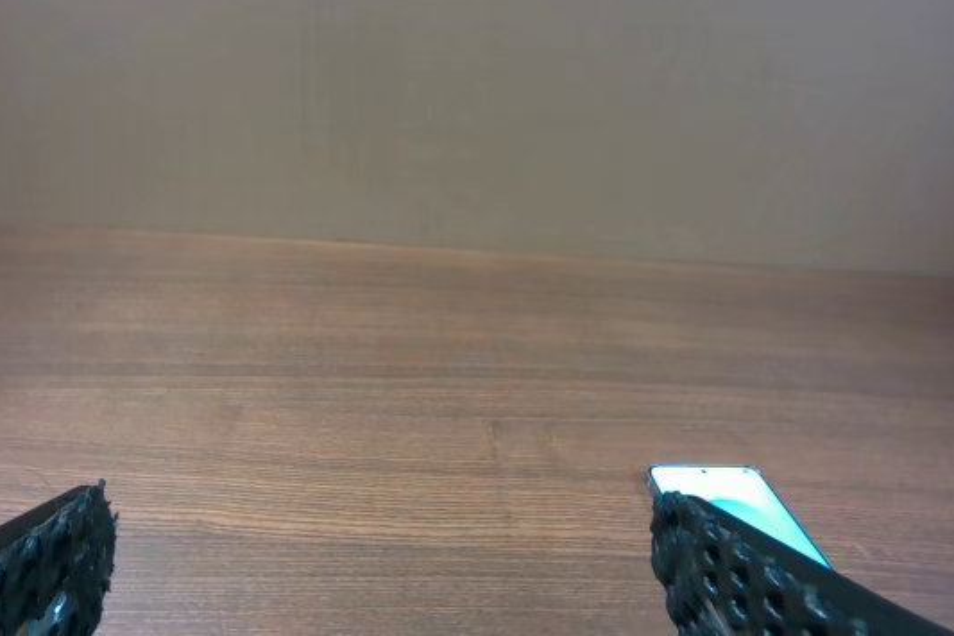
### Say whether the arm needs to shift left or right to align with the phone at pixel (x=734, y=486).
right

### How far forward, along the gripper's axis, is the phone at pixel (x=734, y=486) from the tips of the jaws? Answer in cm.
approx. 18.7 centimetres

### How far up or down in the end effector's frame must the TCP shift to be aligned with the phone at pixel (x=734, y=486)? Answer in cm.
down by 16.5 centimetres

